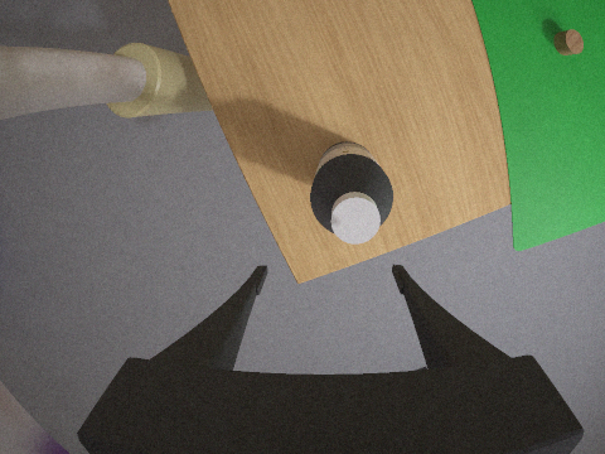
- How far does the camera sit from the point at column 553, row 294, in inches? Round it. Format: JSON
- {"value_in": 45}
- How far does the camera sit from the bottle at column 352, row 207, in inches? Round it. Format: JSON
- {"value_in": 7}
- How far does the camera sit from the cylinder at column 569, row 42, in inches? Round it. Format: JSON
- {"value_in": 9}
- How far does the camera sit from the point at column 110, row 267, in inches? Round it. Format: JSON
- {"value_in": 51}
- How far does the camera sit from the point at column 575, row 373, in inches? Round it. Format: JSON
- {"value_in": 52}
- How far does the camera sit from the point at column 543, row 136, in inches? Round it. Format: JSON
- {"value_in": 12}
